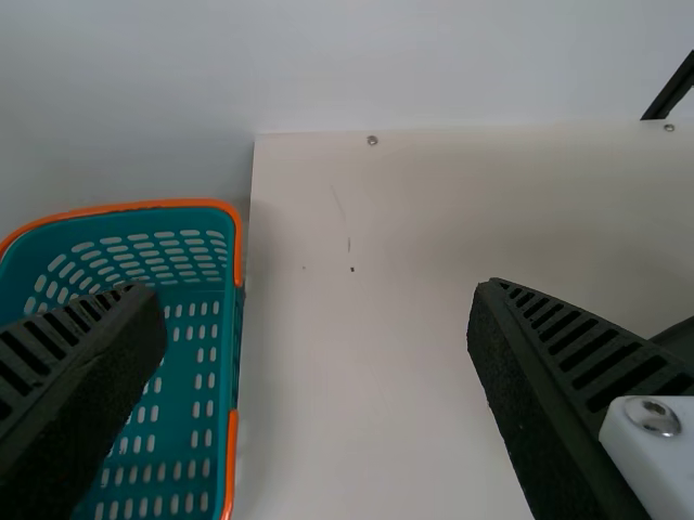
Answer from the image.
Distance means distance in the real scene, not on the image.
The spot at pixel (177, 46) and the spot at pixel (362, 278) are 344 mm apart.
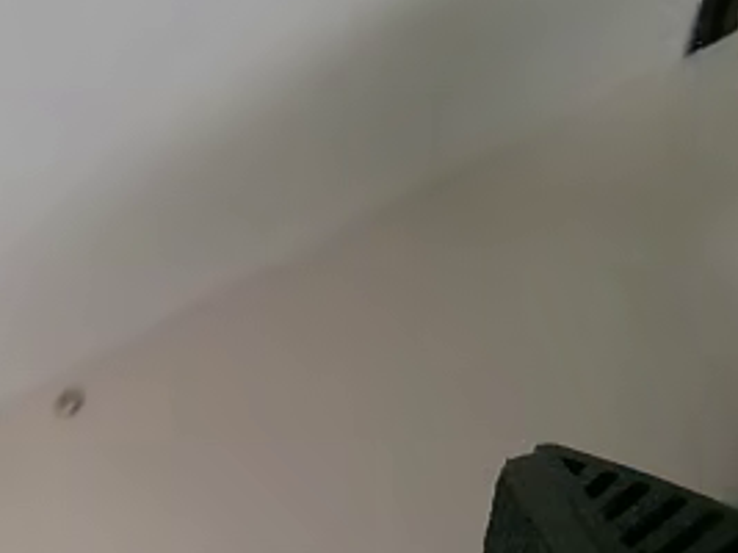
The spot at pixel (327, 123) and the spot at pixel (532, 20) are 116 mm apart.
